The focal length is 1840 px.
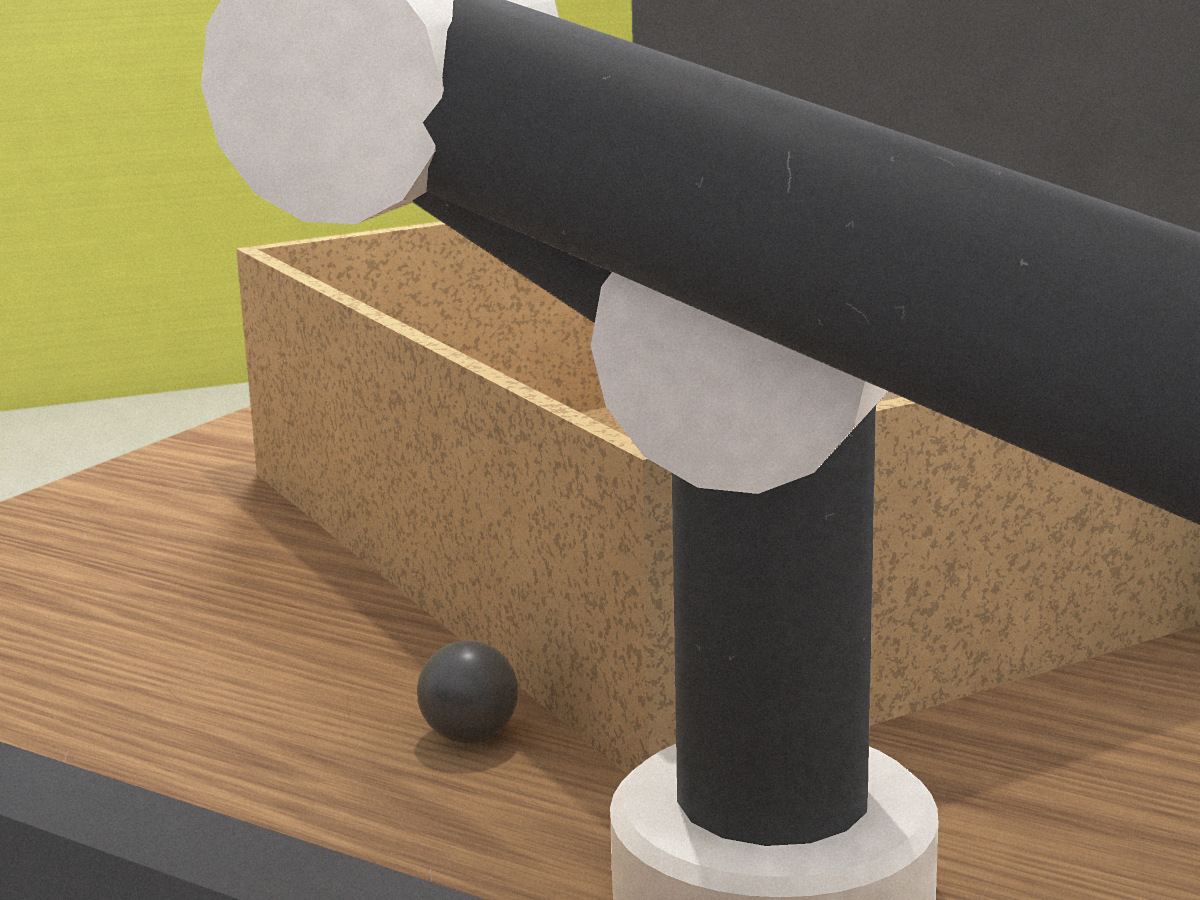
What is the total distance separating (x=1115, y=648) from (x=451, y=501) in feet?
0.883

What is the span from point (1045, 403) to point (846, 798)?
0.182 meters

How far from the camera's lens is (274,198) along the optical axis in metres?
0.509

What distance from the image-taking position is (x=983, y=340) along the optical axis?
389mm

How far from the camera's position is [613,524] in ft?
2.018

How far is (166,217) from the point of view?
11.887 ft

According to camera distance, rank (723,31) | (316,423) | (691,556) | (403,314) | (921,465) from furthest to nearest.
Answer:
(723,31) > (403,314) > (316,423) > (921,465) > (691,556)

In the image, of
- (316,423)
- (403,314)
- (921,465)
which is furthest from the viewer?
(403,314)

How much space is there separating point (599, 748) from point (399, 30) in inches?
11.18

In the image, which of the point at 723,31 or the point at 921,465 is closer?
the point at 921,465

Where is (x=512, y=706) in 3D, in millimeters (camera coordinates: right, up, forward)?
(-31, -92, 658)

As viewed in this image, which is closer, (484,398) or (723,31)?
(484,398)

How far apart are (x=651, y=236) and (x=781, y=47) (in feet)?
3.088

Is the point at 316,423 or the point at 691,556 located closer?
the point at 691,556

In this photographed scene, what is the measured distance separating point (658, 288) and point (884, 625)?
9.59 inches

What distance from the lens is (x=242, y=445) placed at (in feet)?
3.304

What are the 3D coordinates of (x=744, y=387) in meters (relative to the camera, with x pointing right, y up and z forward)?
(0.037, 0.016, 0.471)

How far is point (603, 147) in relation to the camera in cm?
44.8

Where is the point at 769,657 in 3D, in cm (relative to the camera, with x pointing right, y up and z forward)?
(4.7, -5.7, 50.6)

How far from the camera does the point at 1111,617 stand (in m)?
0.719

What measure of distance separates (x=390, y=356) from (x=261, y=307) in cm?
16.2

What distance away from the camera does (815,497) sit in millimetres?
493

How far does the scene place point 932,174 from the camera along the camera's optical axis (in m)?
0.408
